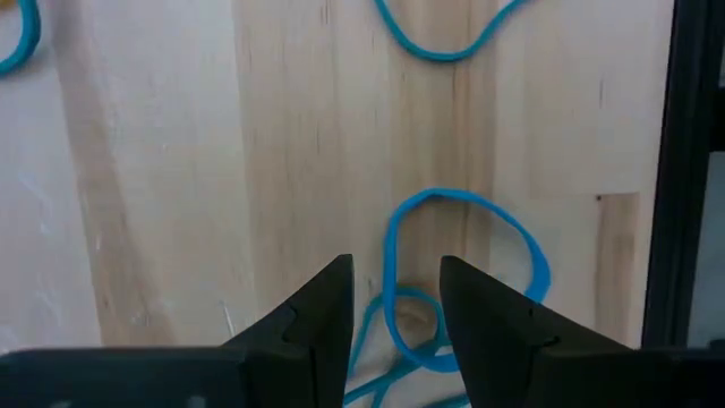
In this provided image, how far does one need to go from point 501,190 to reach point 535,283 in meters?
0.036

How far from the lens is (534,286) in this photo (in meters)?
0.127

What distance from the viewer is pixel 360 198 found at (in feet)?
0.373

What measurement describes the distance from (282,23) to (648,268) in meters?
0.151

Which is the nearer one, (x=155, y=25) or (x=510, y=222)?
(x=155, y=25)

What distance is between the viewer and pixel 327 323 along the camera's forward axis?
0.067 m

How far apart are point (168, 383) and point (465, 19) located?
0.115 meters

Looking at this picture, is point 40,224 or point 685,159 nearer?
point 40,224

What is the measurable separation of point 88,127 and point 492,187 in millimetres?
120

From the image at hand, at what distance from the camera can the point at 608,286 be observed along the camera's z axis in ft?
0.435

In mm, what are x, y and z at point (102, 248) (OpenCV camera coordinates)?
(-76, 12, 105)

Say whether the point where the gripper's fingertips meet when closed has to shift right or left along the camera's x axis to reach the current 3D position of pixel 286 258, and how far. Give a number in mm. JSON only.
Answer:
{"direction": "left", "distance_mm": 35}

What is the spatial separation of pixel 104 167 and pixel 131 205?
13 millimetres

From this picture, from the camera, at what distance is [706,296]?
0.457 feet

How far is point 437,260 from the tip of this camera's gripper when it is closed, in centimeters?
1.8

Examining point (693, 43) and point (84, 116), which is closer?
point (84, 116)

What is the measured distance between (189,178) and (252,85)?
0.032 meters

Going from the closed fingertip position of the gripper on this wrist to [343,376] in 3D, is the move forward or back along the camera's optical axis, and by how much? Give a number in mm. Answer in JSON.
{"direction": "back", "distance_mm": 21}

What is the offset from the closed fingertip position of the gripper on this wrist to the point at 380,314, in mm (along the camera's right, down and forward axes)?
(-5, 16, 11)

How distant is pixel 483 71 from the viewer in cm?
11.3

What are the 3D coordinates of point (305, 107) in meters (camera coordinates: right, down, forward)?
(-0.018, -0.029, 0.107)

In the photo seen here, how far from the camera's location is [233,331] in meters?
0.115

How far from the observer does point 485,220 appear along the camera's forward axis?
12.1cm

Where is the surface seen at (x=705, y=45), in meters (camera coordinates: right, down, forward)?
(0.114, -0.054, 0.123)

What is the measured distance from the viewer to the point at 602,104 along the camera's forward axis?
121 mm
